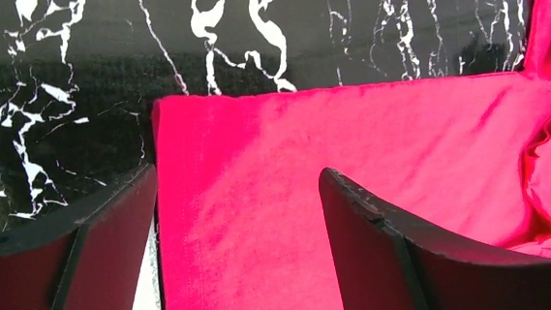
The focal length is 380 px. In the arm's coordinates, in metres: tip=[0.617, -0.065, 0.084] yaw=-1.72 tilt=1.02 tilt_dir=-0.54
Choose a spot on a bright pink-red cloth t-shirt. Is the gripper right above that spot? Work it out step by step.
Bright pink-red cloth t-shirt: at (452, 149)
Going straight down, the gripper lands at: (176, 168)
Gap right in the picture: about 0.266 m
Gap up in the picture: about 0.012 m
Picture right, in the arm's axes = (cos(yaw), sin(yaw)) = (cos(-1.72), sin(-1.72)) = (-0.149, -0.989)
Picture up, in the arm's axes = (-sin(yaw), cos(yaw)) = (0.989, -0.149)
Move = gap right * picture right + gap up * picture up = 0.266 * (-0.149, -0.989) + 0.012 * (0.989, -0.149) = (-0.028, -0.265) m
Target = tip + move = (0.617, -0.065) + (-0.028, -0.265) = (0.589, -0.330) m
Length of the move = sqrt((-0.028)^2 + (-0.265)^2) = 0.266 m
Lined up (within 0.02 m)? 0.266 >= 0.02, so no
